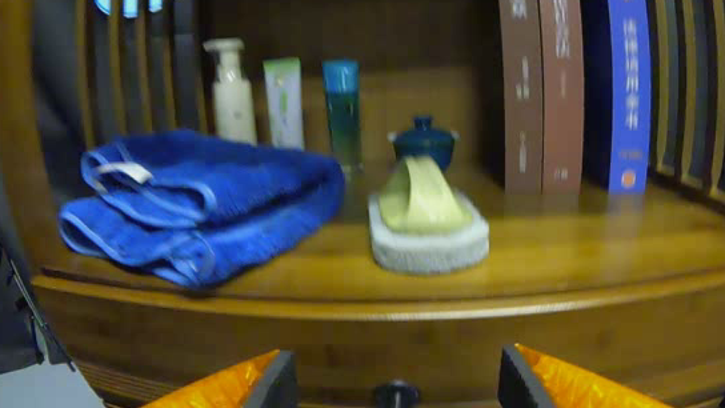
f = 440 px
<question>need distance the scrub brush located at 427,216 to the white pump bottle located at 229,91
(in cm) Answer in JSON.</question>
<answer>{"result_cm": 31.4}</answer>
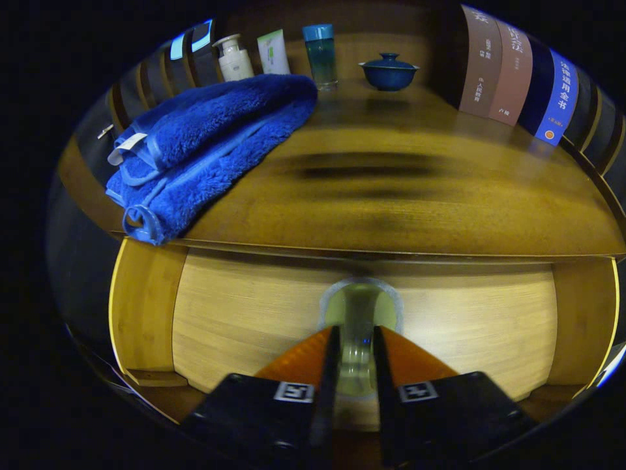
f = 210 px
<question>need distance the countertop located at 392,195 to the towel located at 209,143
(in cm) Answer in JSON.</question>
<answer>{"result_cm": 11.9}</answer>
